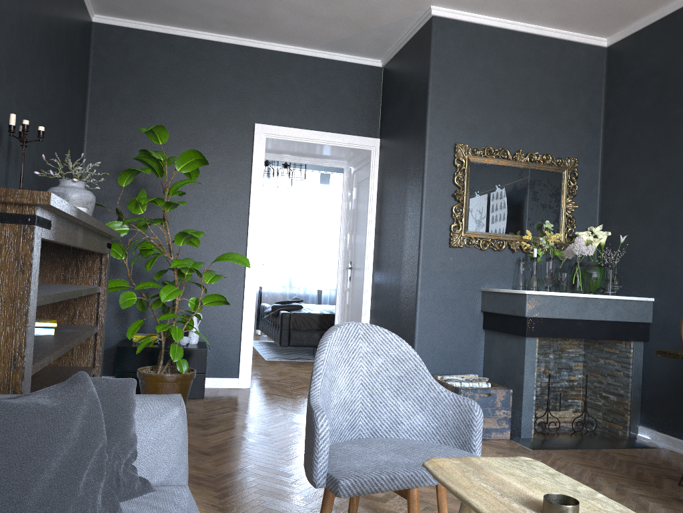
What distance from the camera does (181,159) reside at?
386 centimetres

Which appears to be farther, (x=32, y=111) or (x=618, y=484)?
(x=32, y=111)

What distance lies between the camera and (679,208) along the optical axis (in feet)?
12.9

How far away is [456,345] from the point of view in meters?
4.37

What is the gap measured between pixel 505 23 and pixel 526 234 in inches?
62.9

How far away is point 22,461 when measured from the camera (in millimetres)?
1039

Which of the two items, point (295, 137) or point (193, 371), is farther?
point (295, 137)

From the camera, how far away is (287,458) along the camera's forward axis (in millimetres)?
3151

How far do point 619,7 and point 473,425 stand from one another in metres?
3.54

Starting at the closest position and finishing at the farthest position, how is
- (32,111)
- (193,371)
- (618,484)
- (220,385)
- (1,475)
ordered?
(1,475)
(618,484)
(32,111)
(193,371)
(220,385)

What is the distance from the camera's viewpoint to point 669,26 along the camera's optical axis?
4102 millimetres

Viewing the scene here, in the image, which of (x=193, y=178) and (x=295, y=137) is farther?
(x=295, y=137)

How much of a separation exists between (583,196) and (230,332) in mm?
3095

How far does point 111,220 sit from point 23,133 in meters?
2.25

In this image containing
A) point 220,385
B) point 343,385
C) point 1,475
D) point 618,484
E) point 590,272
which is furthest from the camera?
point 220,385

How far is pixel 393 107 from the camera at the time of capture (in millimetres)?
5091

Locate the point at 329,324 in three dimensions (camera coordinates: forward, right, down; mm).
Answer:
(7175, -150, 707)

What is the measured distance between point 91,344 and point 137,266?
4.87ft

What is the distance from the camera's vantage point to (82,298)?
348 centimetres

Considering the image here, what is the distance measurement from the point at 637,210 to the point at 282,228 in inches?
248

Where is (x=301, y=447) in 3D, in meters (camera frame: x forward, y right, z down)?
(3.38, -0.23, 1.03)

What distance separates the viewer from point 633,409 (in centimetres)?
410

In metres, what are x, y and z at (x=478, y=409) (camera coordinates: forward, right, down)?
(2.03, 0.47, 0.49)
